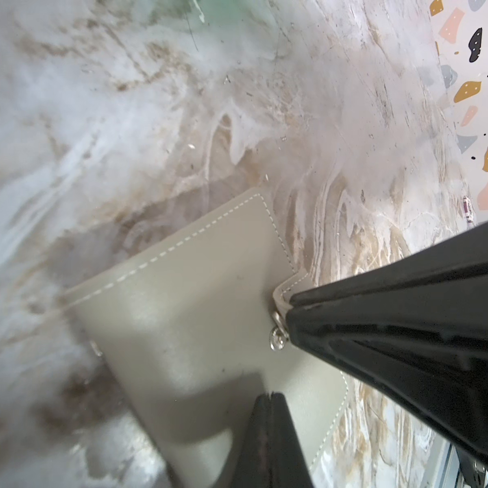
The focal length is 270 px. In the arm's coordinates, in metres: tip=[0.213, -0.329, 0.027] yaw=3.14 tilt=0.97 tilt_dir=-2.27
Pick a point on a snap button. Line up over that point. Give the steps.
Snap button: at (277, 338)
Going straight down, the gripper lands at: (235, 404)
Error right in the picture ~ 0.006 m
Error up in the picture ~ 0.023 m
Picture right, in the arm's axes = (cos(yaw), sin(yaw)) = (cos(3.14), sin(3.14)) = (-1.000, 0.002)
Picture up, in the arm's axes = (-sin(yaw), cos(yaw)) = (-0.002, -1.000)
Move = error right * picture right + error up * picture up = 0.006 * (-1.000, 0.002) + 0.023 * (-0.002, -1.000) = (-0.006, -0.023) m
Goal = tip + move = (0.213, -0.329) + (-0.006, -0.023) = (0.207, -0.352) m
Length of the move = sqrt((-0.006)**2 + (-0.023)**2) = 0.024 m
Lined up already (within 0.02 m)? 0.024 >= 0.02, so no
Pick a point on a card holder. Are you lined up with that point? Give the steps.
Card holder: at (188, 304)
Going straight down, the gripper lands at: (235, 404)
Error right in the picture ~ -0.031 m
Error up in the picture ~ 0.034 m
Picture right, in the arm's axes = (cos(yaw), sin(yaw)) = (cos(3.14), sin(3.14)) = (-1.000, 0.002)
Picture up, in the arm's axes = (-sin(yaw), cos(yaw)) = (-0.002, -1.000)
Move = error right * picture right + error up * picture up = -0.031 * (-1.000, 0.002) + 0.034 * (-0.002, -1.000) = (0.031, -0.034) m
Goal = tip + move = (0.213, -0.329) + (0.031, -0.034) = (0.244, -0.363) m
Length of the move = sqrt(0.031**2 + (-0.034)**2) = 0.046 m
Lined up (within 0.02 m)? 0.046 >= 0.02, so no
